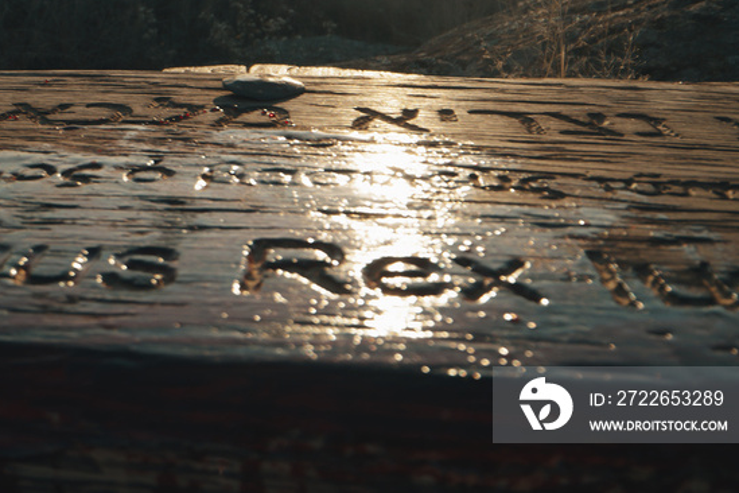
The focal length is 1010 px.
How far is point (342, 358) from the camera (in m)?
0.228
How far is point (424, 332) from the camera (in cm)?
23.9
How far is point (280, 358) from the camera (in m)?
0.228
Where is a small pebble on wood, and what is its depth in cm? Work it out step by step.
Location: (264, 86)
Opposite edges: (224, 84), (304, 89)
Size in the image = √((304 − 224)² + (89 − 84)²) = 80 px
True size ≈ 3.4 cm
Depth = focal length × true size / size in the image = 1010 × 3.4 / 80 = 42.9 cm
